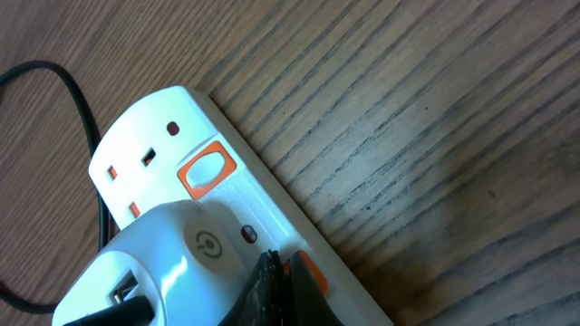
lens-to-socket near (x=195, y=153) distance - 0.119 meters
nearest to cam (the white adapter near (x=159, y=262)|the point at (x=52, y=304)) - the white adapter near (x=159, y=262)
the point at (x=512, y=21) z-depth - 0.097 meters
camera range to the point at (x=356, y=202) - 0.115 meters
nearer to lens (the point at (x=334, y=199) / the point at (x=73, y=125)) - the point at (x=334, y=199)
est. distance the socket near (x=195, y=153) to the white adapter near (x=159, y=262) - 0.051 meters
